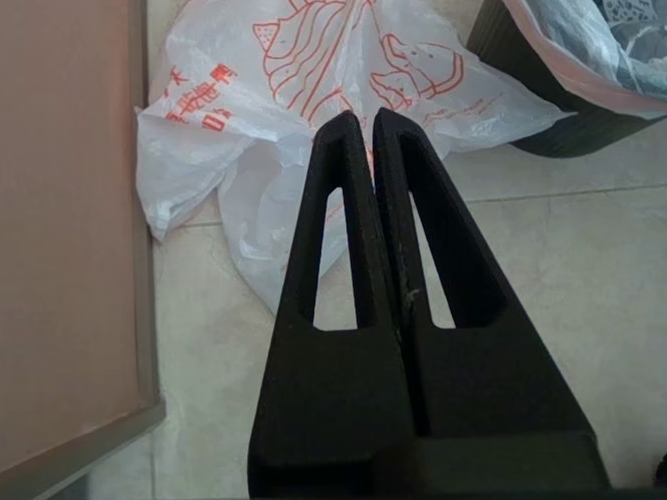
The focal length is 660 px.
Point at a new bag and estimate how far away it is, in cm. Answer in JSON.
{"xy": [293, 53], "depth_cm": 66.4}
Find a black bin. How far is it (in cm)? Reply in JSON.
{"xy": [554, 122], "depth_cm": 60.9}
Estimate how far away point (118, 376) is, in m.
0.548
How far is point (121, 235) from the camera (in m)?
0.578
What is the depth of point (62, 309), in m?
0.455
